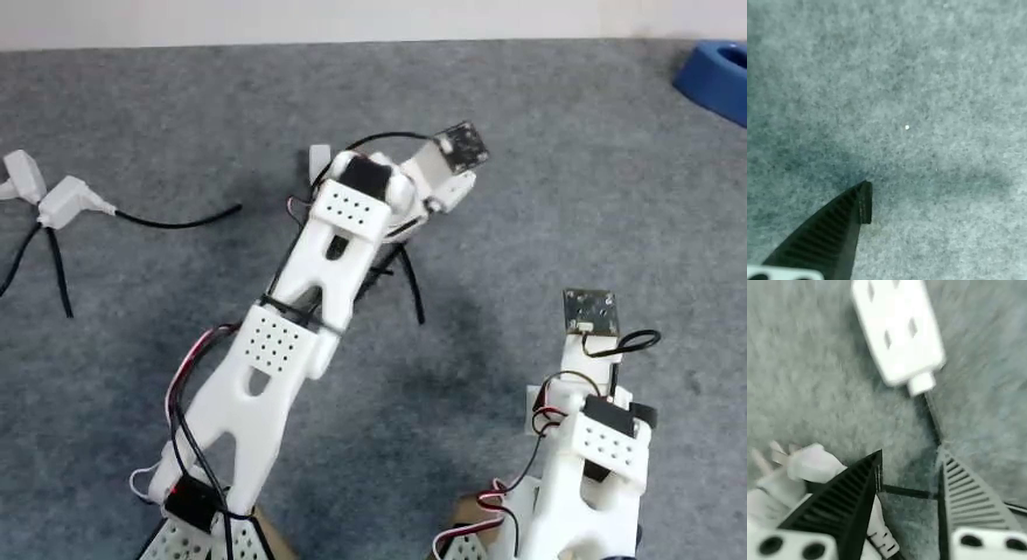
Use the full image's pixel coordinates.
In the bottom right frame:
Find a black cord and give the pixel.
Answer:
(933, 416)

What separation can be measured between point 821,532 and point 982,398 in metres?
0.087

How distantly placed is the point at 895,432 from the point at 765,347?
8.9 centimetres

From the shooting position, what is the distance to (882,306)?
115 millimetres

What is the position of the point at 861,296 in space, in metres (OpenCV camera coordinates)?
(-0.011, -0.054, 0.117)

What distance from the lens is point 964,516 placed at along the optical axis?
0.084 metres

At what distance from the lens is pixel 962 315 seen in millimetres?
119

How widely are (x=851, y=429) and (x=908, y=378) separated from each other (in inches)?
1.73

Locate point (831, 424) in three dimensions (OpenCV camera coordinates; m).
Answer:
(-0.030, 0.003, 0.146)

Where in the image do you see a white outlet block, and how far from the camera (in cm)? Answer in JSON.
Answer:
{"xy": [896, 330], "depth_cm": 11.5}

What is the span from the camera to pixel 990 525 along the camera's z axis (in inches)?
3.13

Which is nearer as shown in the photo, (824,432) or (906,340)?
(906,340)

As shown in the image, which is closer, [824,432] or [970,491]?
[970,491]

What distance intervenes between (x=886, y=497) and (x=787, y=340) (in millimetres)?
102

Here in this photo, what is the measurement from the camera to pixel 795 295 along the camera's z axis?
144mm

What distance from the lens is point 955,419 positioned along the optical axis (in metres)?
0.125

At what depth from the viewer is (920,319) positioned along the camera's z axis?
11.2 centimetres

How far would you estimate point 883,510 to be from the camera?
0.464ft

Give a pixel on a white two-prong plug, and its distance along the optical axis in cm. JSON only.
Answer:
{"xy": [805, 462], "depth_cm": 13.0}

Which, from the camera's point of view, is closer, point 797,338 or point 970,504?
point 970,504
